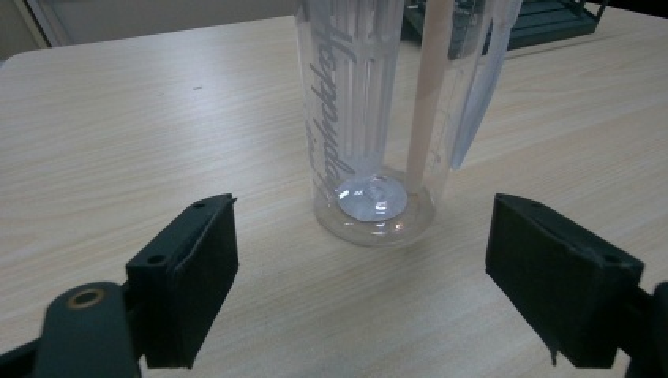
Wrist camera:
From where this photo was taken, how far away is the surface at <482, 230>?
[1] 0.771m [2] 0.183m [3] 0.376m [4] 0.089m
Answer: [2]
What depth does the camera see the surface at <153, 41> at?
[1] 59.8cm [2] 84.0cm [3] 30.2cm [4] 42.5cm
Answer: [4]
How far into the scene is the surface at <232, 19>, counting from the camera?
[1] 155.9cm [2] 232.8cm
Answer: [1]
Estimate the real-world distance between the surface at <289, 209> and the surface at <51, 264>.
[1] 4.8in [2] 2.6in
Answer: [1]
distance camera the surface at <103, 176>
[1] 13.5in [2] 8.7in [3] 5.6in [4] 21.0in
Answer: [2]
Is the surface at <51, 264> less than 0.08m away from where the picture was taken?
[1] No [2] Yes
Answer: [1]
